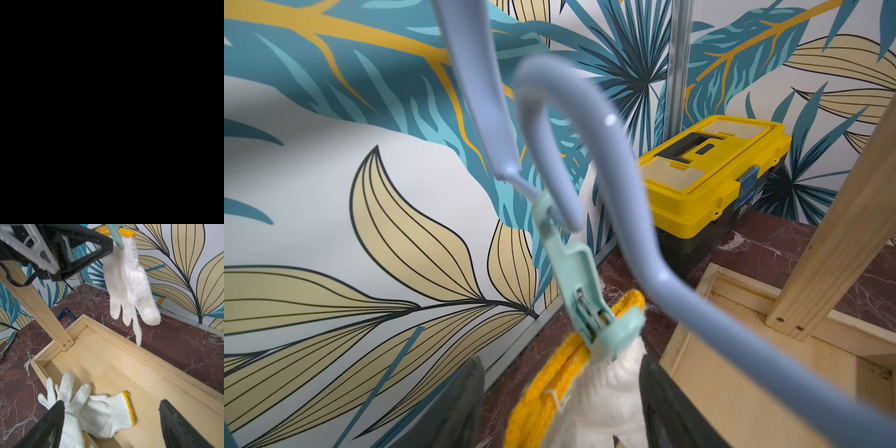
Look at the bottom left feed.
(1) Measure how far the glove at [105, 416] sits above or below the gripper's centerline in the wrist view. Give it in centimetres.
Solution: 19.9 cm down
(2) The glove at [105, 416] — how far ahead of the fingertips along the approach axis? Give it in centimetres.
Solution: about 11.9 cm
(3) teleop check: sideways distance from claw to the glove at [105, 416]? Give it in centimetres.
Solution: 1.4 cm to the left
